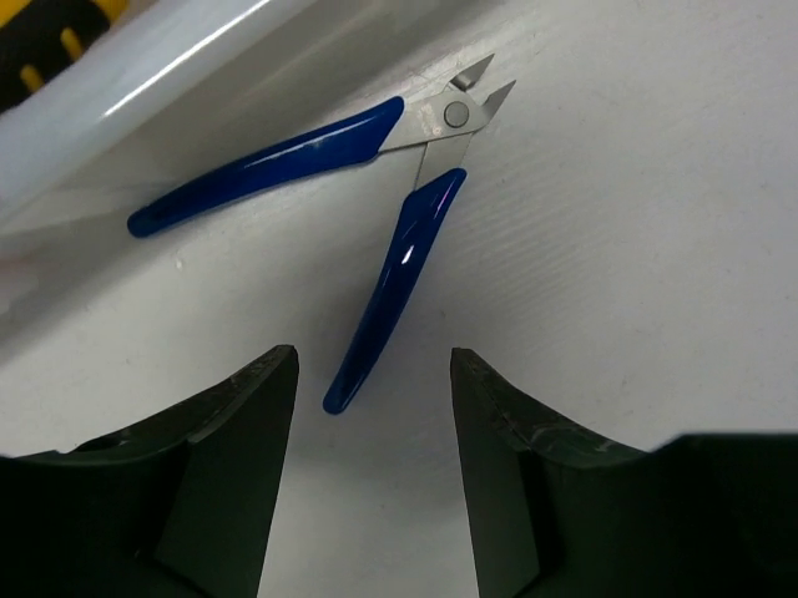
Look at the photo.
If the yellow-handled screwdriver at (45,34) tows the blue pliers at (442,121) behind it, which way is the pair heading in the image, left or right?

Left.

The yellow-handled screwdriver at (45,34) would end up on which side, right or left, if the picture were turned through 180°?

Right.

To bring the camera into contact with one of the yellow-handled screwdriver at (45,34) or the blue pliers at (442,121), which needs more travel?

The blue pliers.

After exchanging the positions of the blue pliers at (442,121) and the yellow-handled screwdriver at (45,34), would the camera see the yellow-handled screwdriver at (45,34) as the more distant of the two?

Yes.

